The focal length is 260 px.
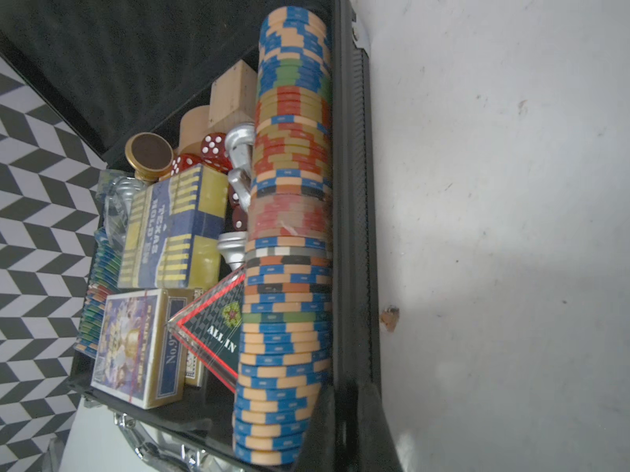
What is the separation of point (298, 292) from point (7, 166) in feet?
1.377

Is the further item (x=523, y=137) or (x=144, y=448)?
(x=144, y=448)

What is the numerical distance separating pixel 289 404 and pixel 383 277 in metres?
0.056

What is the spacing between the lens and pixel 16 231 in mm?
322

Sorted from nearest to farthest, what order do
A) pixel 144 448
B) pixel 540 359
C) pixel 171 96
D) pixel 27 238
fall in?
1. pixel 540 359
2. pixel 144 448
3. pixel 171 96
4. pixel 27 238

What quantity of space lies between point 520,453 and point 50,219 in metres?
0.487

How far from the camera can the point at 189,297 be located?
15.1 cm

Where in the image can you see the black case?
(355, 183)

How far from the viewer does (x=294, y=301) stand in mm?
86

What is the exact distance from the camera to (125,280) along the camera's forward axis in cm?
18.8

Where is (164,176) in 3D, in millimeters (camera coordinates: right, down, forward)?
(-117, -43, 208)

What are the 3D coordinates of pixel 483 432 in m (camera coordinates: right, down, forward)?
(0.053, 0.058, 0.081)

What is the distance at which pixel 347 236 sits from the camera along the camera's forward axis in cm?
8.5

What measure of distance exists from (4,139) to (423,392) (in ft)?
1.525

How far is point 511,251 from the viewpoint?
8.5cm

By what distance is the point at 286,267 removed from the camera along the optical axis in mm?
87

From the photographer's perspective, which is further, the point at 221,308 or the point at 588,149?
the point at 221,308

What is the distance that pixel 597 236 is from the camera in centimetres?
7.4
